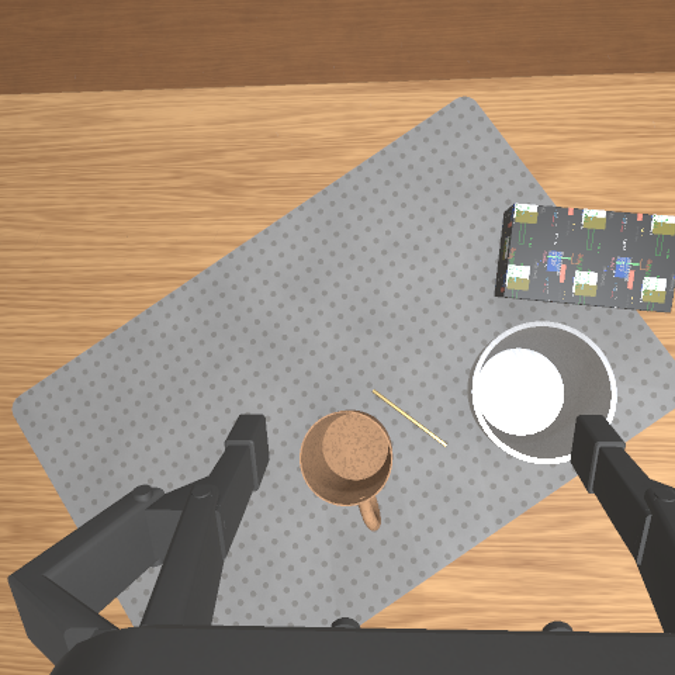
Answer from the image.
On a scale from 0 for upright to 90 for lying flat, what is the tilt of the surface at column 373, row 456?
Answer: 90 degrees
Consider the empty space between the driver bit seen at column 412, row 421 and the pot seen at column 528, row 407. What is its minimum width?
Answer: 38 millimeters
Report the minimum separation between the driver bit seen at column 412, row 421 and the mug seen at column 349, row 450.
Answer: 18 millimeters
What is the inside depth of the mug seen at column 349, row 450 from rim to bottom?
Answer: 82 millimeters
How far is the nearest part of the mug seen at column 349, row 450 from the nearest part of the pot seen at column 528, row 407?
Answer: 69 millimeters
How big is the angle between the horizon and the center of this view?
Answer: 81 degrees
